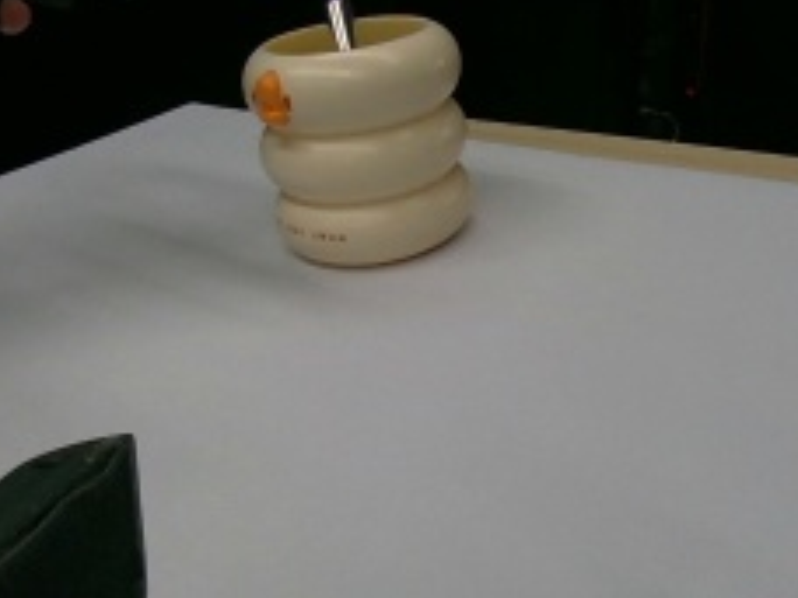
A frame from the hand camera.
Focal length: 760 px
- What does the cup seen at (362, 117) measure across? Roughly is fine. Tell me briefly.
- Maybe 4 in.
- Guess how far the cup seen at (362, 117) is from the lens. Roughly is fine. Tell me briefly.
- It's 13 in away.
